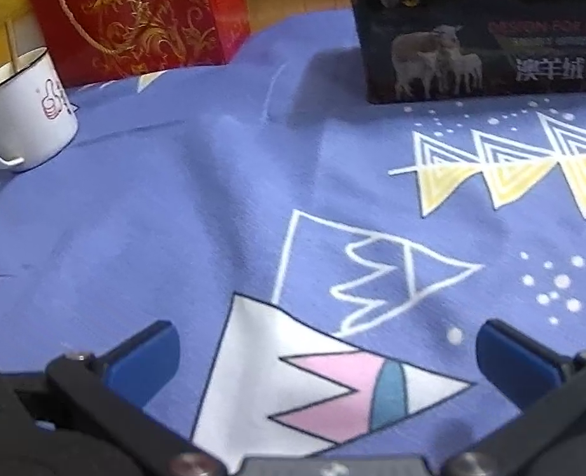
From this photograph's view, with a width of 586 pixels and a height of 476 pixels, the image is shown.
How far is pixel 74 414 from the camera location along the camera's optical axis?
7.9cm

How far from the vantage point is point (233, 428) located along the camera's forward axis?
16.6cm

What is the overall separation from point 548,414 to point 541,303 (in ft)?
0.380

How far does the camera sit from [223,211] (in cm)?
25.3

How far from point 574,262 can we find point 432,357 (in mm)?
77

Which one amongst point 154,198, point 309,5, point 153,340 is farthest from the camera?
point 309,5

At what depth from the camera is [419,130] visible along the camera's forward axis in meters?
0.268

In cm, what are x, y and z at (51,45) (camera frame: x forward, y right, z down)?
(43.2, -26.6, -20.2)

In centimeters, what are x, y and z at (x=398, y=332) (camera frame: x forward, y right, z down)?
(18.0, 4.1, 3.7)

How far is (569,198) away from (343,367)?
0.138m

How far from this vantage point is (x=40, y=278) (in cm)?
25.4

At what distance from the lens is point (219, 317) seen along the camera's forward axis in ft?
0.668

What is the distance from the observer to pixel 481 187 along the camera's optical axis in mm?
222

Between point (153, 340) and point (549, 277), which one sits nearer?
point (153, 340)

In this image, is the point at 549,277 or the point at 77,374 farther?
the point at 549,277

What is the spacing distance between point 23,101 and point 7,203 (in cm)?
8.4

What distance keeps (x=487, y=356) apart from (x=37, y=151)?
37.8 centimetres

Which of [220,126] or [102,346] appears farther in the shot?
[220,126]

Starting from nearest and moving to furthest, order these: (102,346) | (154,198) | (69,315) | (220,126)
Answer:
(102,346) < (69,315) < (154,198) < (220,126)

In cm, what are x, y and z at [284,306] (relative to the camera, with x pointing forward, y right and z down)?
(19.8, -0.4, 2.9)

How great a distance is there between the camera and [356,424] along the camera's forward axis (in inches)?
6.19

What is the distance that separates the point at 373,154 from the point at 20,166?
303 mm

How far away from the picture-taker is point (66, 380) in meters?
0.086
